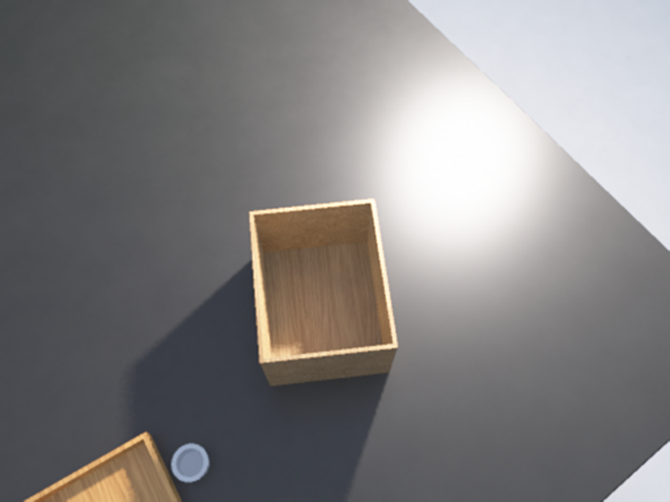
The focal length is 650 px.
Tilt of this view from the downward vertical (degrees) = 24
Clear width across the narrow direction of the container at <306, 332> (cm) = 12.7
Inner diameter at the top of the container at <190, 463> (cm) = 2.9
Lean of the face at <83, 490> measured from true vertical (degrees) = 90
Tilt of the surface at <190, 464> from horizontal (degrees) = 0
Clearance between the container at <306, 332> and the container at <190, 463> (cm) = 9.6
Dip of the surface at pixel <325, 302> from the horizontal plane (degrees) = 0
